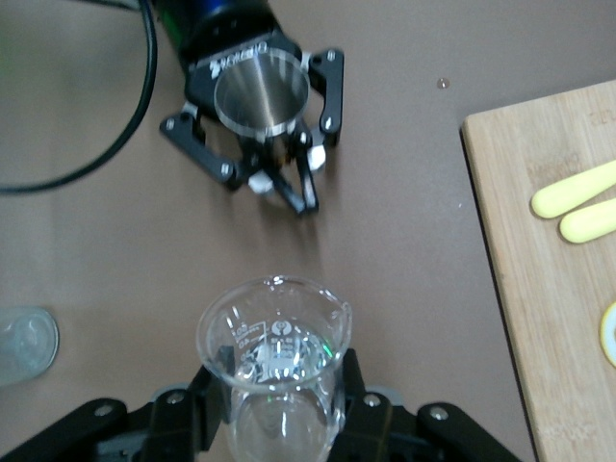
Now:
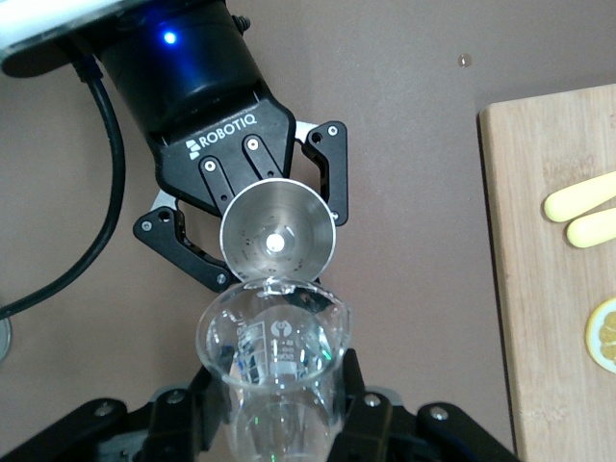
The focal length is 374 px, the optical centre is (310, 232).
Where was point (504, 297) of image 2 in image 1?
[504, 300]
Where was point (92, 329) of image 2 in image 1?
[122, 339]
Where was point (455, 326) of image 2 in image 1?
[458, 334]
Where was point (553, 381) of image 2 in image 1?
[571, 392]
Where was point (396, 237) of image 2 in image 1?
[390, 245]
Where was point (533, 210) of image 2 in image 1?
[522, 209]
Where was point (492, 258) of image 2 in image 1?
[489, 262]
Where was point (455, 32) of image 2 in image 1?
[433, 61]
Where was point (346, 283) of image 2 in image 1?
[346, 291]
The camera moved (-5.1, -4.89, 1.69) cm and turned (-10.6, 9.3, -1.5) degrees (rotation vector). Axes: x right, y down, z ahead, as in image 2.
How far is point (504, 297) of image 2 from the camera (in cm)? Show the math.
In image 1: (504, 300)
Lens distortion: small
With the camera's turn undone = (504, 300) rotated by (10.6, -9.3, 1.5) degrees = (429, 232)
Shift in x = 429 − 504 = -75 px
Pixels from centre = 429 − 310 = 119 px
Depth = (focal length × move right − pixels from centre × move ahead) ÷ shift = (374 × (-5.1) − 119 × 1.69) ÷ (-75) = (-1907.4 − 201.11) ÷ (-75) = -2108.51 ÷ (-75) = 28.1 cm
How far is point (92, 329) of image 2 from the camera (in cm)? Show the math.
In image 1: (122, 339)
Lens distortion: small
With the camera's turn undone = (122, 339) rotated by (10.6, -9.3, 1.5) degrees = (45, 268)
Shift in y = 268 − 329 = -61 px
Pixels from centre = 268 − 232 = 36 px
Depth = (focal length × move down − pixels from centre × move ahead) ÷ shift = (374 × (-4.89) − 36 × 1.69) ÷ (-61) = (-1828.86 − 60.84) ÷ (-61) = -1889.7 ÷ (-61) = 31.0 cm
